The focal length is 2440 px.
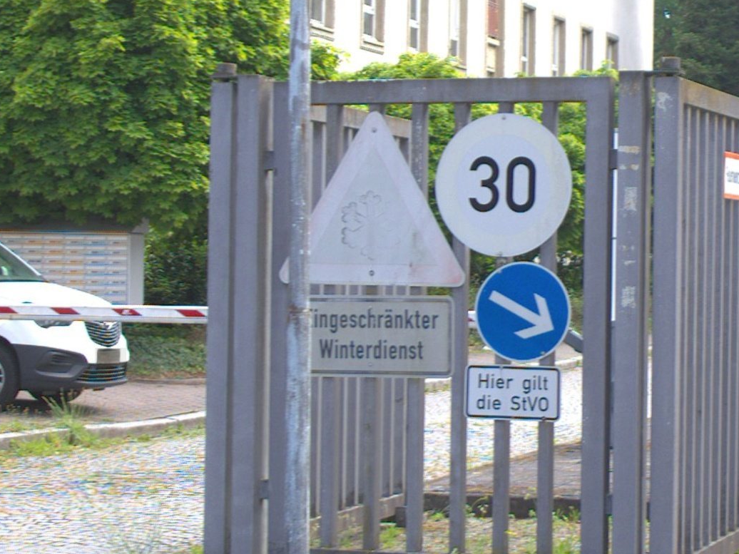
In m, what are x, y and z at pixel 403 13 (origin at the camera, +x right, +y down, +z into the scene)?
(0.69, -5.38, 50.25)

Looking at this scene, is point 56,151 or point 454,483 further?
point 56,151

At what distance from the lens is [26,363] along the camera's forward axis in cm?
2213

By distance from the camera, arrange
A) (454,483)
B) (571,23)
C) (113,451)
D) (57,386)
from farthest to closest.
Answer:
(571,23)
(57,386)
(113,451)
(454,483)

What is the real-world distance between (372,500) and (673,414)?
280 centimetres

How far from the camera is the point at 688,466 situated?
9.94m

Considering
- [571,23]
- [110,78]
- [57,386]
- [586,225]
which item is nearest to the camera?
[586,225]

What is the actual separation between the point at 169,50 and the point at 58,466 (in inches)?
357

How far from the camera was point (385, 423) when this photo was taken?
1258 cm

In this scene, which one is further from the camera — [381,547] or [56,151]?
[56,151]

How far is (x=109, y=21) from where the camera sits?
26158mm

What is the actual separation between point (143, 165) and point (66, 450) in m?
6.96

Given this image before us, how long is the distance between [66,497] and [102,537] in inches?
101

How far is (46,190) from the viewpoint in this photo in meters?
26.8

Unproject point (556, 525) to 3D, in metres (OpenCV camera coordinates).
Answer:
(1.00, 1.33, 13.11)

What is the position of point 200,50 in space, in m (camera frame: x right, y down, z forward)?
(-1.81, -2.41, 26.26)

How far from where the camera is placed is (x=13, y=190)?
27.2m

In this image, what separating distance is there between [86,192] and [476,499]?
1375 cm

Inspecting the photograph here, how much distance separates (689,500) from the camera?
9.97 meters

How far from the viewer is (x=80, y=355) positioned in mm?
22250

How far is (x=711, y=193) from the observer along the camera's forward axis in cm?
1027

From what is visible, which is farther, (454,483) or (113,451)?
(113,451)

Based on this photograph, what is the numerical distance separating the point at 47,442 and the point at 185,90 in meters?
7.14
